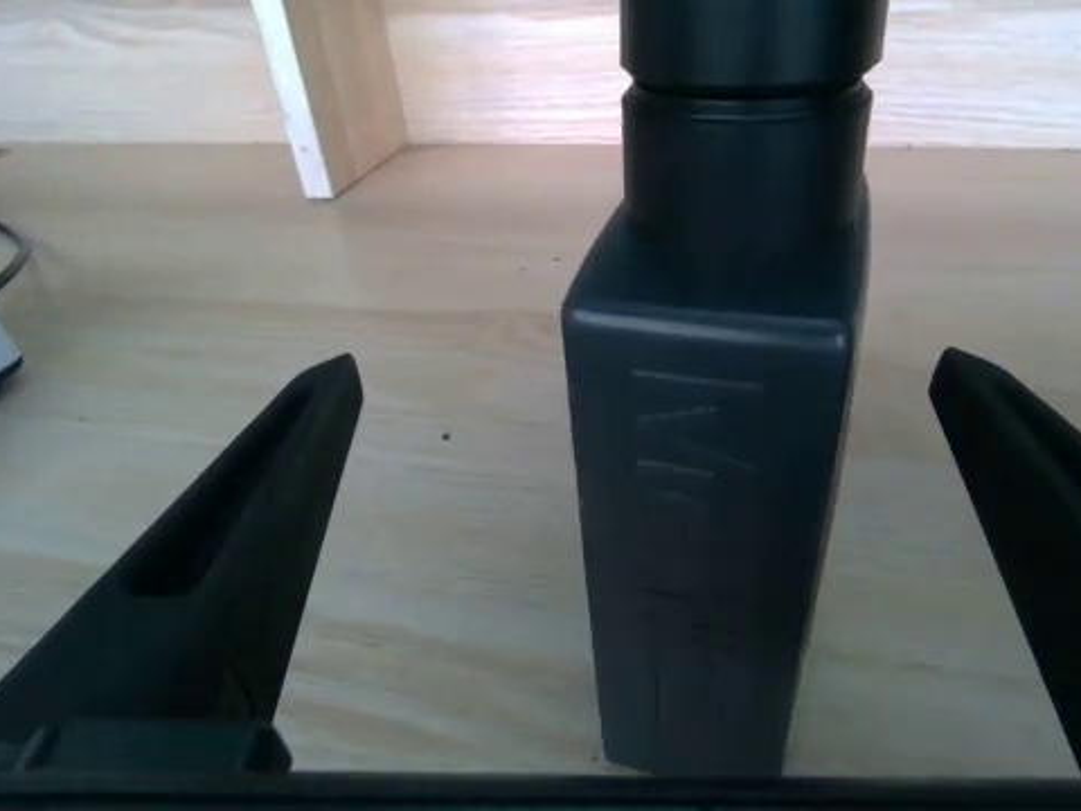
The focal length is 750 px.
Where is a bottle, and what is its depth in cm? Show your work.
Pixel: (712, 451)
Edge pixels: (565, 370), (853, 394)
Size in pixels = sqrt((853 - 565)**2 + (394 - 370)**2) = 289 px
True size ~ 3.1 cm
Distance from the camera = focal length * true size / size in pixels = 750 * 3.1 / 289 = 8.0 cm
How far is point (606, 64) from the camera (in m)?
0.426
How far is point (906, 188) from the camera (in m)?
0.365
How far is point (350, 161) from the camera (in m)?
0.430
